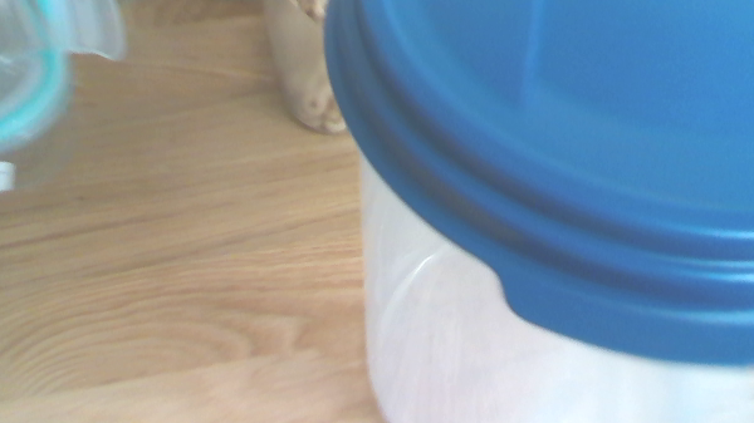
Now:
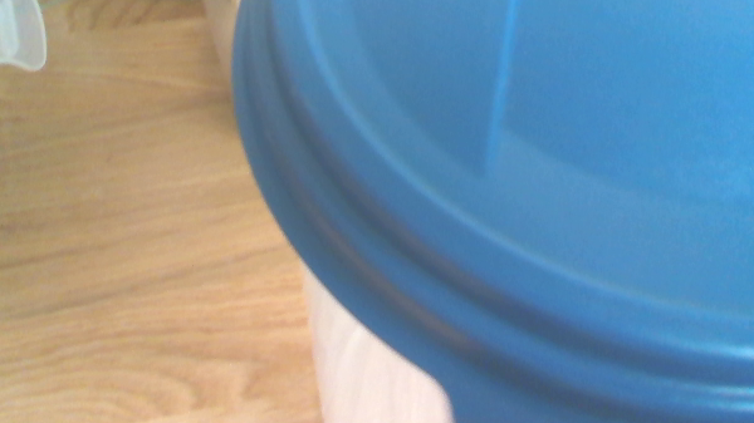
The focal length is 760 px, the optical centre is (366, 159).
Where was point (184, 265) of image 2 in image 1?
[240, 232]
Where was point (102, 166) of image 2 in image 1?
[166, 146]
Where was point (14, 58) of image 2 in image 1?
[95, 48]
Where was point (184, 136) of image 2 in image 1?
[239, 120]
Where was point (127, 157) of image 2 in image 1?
[188, 138]
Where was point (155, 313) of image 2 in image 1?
[215, 273]
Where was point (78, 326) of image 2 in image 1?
[147, 284]
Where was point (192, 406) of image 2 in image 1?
[249, 353]
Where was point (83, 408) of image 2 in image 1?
[152, 354]
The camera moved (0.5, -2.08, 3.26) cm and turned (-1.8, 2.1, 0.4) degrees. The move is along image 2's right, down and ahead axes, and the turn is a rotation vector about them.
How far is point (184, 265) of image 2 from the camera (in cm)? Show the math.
Match in image 1: (240, 232)
Lens distortion: small
Corrected for the turn = (240, 232) rotated by (1.8, -2.1, -0.4) degrees = (212, 209)
Parallax in y = 209 - 265 = -56 px
Pixels from centre = 209 - 159 = 50 px
Depth = (focal length * move down - pixels from centre * move ahead) / parallax = (760 * (-2.08) - 50 * 3.26) / (-56) = (-1580.8 - 163) / (-56) = -1743.8 / (-56) = 31.1 cm
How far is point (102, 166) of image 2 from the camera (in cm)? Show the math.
Match in image 1: (166, 146)
Lens distortion: small
Corrected for the turn = (166, 146) rotated by (1.8, -2.1, -0.4) degrees = (136, 123)
Parallax in y = 123 - 166 = -43 px
Pixels from centre = 123 - 159 = -36 px
Depth = (focal length * move down - pixels from centre * move ahead) / parallax = (760 * (-2.08) - (-36) * 3.26) / (-43) = (-1580.8 - (-117.36)) / (-43) = -1463.44 / (-43) = 34.0 cm
